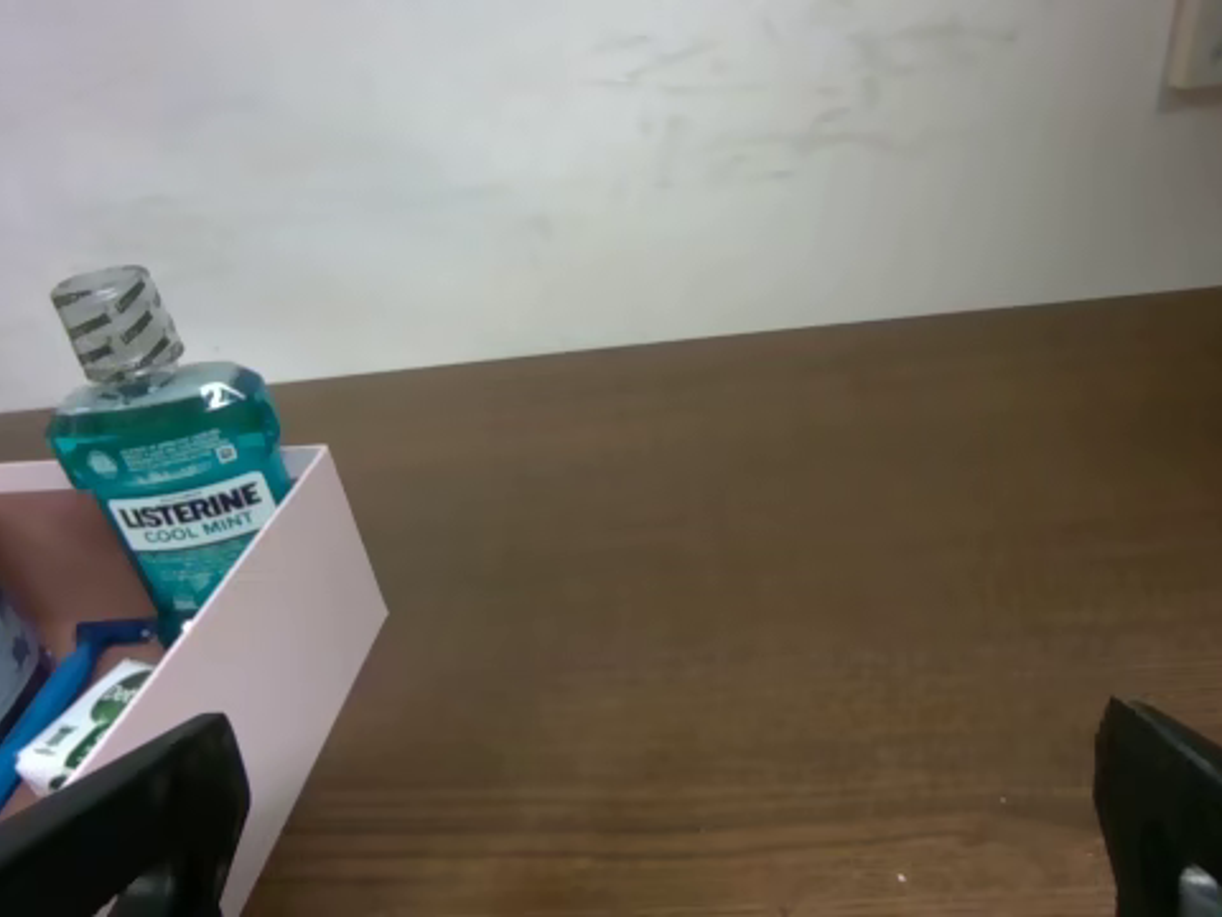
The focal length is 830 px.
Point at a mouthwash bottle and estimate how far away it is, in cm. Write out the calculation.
Position in the image: (164, 434)
Endpoints: (76, 486), (260, 381)
Apparent size = sqrt((260 - 76)^2 + (486 - 381)^2) = 212 px
Real size: about 7.8 cm
Depth = focal length * real size / apparent size = 830 * 7.8 / 212 = 30.5 cm
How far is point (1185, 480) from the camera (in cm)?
40.4
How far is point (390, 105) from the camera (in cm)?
54.6
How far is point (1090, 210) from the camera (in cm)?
57.3
